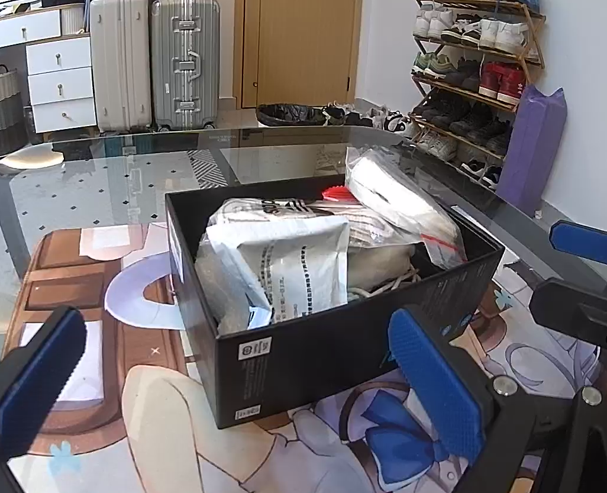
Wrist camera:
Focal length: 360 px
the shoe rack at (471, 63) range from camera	145.0 centimeters.
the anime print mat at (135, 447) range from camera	14.5 centimeters.
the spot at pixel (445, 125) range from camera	160.8 centimeters.
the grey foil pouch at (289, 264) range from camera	17.0 centimeters.
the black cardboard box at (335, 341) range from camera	15.8 centimeters.
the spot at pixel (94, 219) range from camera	30.4 centimeters.
